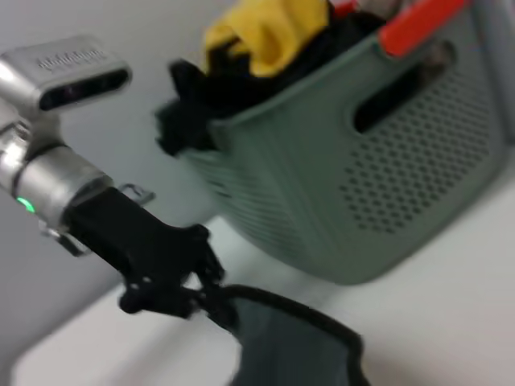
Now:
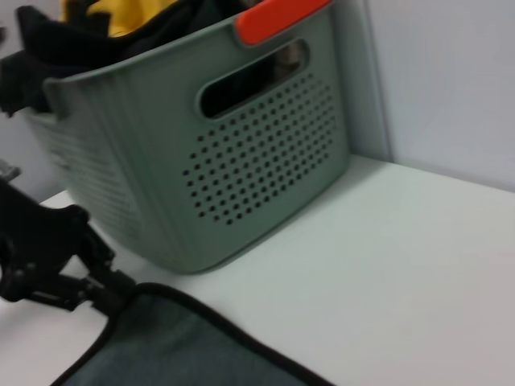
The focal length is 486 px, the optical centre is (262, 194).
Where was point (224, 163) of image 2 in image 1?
[379, 173]
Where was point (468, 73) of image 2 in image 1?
out of view
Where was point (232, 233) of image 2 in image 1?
[393, 242]
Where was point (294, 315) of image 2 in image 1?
[474, 322]
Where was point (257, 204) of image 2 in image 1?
[417, 210]
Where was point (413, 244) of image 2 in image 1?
out of view
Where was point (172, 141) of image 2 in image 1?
[328, 160]
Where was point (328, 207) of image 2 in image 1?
[493, 206]
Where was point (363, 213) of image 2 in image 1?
out of view
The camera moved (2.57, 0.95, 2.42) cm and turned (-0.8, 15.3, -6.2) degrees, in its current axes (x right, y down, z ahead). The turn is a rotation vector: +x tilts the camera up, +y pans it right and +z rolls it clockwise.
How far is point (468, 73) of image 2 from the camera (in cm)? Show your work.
Same point in image 1: out of view, so can't triangulate
Depth by eye ≈ 51.6 cm
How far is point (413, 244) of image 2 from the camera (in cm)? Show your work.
Same point in image 1: out of view, so can't triangulate
Depth by eye ≈ 51.8 cm
